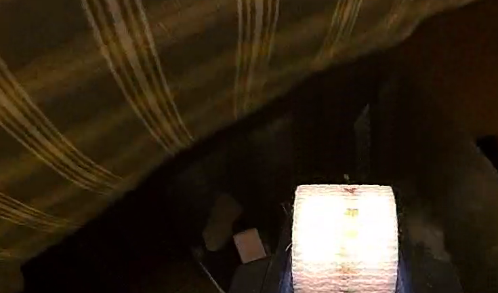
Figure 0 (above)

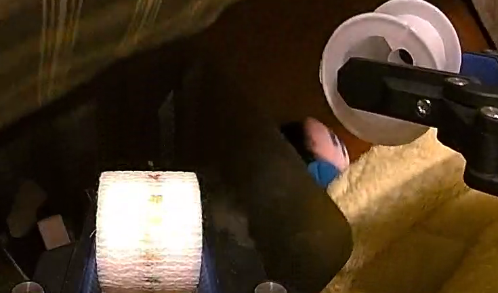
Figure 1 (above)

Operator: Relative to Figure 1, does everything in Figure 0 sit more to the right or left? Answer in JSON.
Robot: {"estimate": "right"}
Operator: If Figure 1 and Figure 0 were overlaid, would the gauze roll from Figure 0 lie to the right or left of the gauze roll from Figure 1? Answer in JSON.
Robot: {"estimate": "right"}
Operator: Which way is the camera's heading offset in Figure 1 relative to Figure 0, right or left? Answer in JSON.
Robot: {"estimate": "right"}
